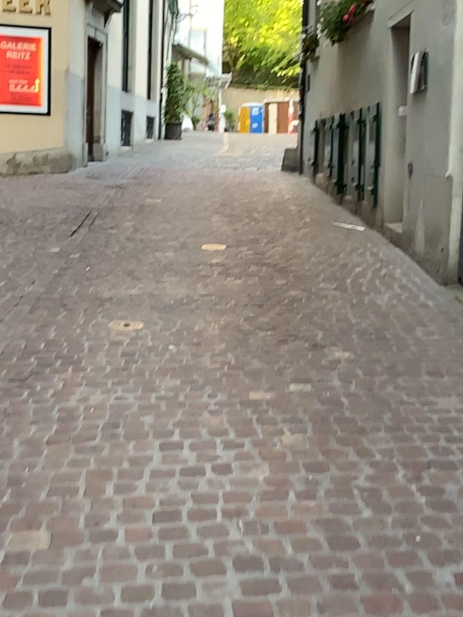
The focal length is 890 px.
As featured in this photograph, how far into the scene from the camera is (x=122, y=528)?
8.92ft

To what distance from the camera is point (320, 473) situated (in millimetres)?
3092

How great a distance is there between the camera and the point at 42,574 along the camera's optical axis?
8.09 ft

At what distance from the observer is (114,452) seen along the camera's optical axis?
3.28m

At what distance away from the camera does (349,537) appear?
8.73ft

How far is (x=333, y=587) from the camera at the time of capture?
2396mm

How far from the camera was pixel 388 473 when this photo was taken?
10.2 feet

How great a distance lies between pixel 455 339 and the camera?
482 cm

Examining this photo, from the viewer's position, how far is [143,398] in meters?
3.86

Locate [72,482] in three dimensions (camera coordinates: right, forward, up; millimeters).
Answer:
(-534, 3036, -579)
